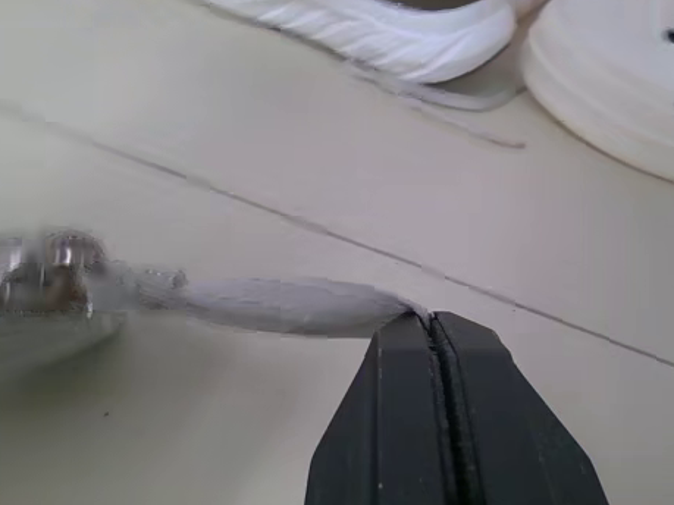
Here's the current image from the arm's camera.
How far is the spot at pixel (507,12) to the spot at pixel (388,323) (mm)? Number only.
280
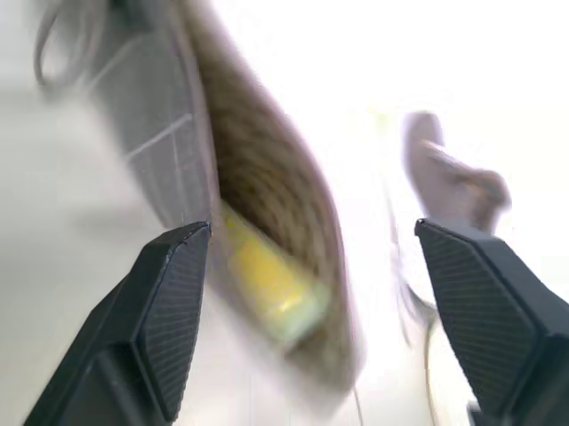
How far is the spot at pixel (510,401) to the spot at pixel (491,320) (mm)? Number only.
14
